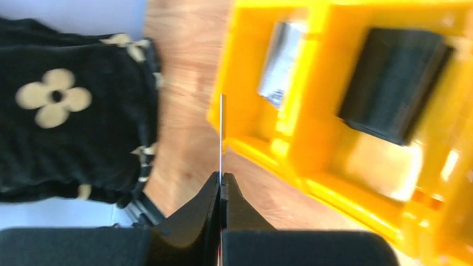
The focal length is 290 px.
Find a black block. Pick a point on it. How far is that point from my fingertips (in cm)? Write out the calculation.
Where the fingertips would meet: pixel (223, 180), depth ~ 14.9 cm
Black block: pixel (393, 84), depth ~ 23.9 cm
Ahead = object depth - fingertip depth = 23.9 - 14.9 = 9.0 cm
Right of the fingertips ~ 13.7 cm
Down from the fingertips ~ -6.8 cm
Total distance = sqrt(ahead**2 + right**2 + down**2) = sqrt(9.0**2 + 13.7**2 + (-6.8)**2) = 17.7 cm
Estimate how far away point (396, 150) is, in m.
0.254
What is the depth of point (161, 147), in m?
0.624
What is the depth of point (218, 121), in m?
0.348
